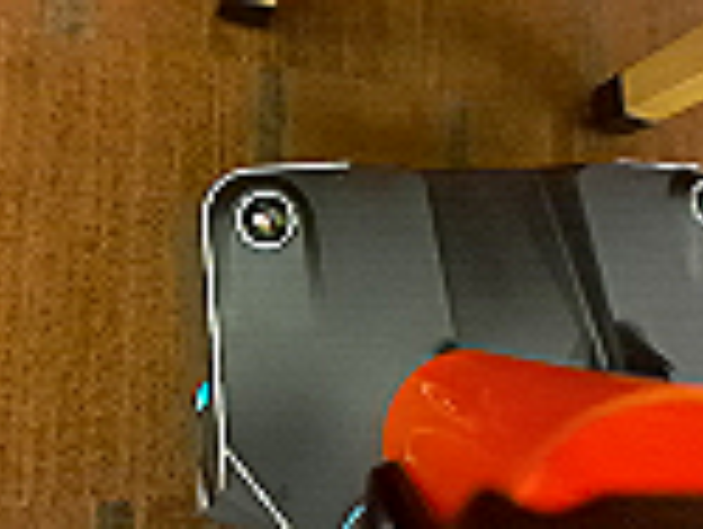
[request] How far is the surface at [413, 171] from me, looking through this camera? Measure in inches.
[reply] 20.8
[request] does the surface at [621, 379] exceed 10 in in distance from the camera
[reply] no
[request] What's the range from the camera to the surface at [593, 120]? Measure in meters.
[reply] 0.989
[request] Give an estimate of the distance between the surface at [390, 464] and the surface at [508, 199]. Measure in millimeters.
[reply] 497
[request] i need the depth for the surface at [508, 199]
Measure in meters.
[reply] 0.603
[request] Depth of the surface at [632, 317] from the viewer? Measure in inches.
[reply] 22.3
